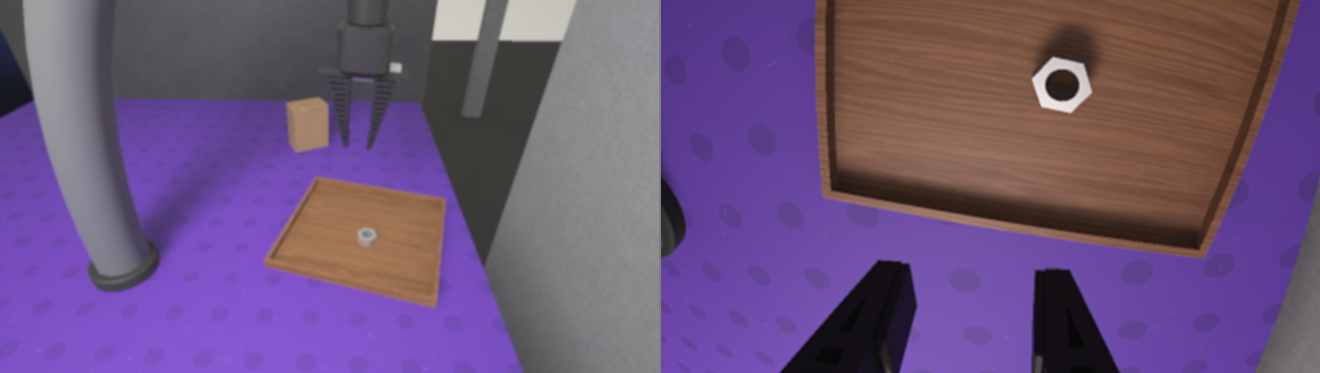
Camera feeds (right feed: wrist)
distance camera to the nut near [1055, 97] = 22.1 centimetres
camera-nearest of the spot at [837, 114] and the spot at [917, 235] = The spot at [837, 114]
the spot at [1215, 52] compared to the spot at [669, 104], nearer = The spot at [1215, 52]
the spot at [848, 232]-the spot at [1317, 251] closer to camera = The spot at [848, 232]
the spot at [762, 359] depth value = 40.9 centimetres
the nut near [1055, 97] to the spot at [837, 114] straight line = 12.4 centimetres
